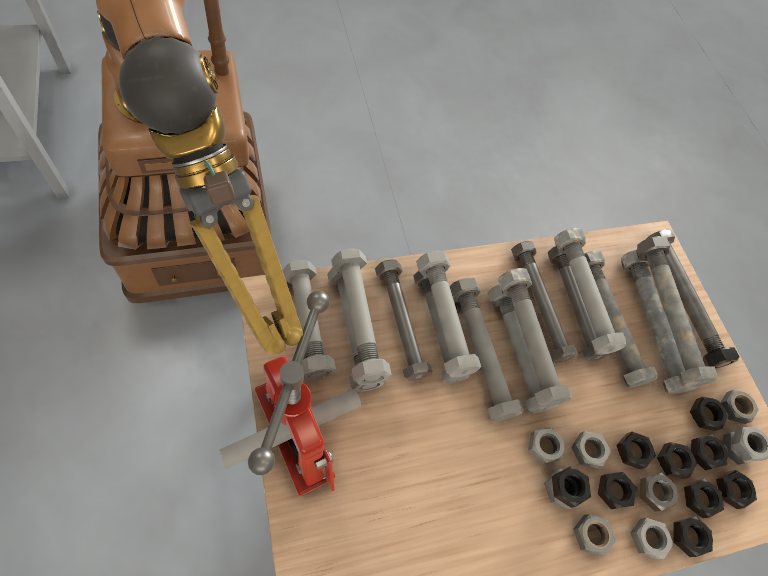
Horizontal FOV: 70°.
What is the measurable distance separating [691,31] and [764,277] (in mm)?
1620

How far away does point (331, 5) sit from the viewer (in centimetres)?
280.9

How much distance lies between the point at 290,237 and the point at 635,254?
4.327ft

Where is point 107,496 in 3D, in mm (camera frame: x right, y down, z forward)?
(-834, 629, 1646)

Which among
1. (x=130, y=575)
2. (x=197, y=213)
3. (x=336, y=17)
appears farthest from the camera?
(x=336, y=17)

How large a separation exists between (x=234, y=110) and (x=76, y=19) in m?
1.635

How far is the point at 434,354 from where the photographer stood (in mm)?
1104

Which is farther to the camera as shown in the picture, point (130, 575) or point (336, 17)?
point (336, 17)

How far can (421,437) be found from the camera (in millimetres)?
1024

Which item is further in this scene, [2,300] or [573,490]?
[2,300]

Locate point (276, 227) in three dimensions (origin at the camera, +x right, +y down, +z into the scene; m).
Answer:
(-0.425, -0.239, 2.158)

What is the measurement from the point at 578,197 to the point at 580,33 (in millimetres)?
1145

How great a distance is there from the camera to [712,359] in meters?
1.143

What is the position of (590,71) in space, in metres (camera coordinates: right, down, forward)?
(1.080, -1.133, 2.854)

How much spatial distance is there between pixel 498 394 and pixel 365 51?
2.166 meters

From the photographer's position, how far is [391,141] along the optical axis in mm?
2445

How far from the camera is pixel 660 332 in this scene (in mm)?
1153

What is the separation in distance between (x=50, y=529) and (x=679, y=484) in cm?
166.2

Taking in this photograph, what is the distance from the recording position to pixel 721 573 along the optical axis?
1790mm

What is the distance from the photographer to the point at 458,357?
3.245ft

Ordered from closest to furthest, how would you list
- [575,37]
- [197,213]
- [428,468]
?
1. [197,213]
2. [428,468]
3. [575,37]

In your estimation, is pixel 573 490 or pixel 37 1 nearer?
pixel 573 490

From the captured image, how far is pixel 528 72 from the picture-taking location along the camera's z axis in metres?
2.783
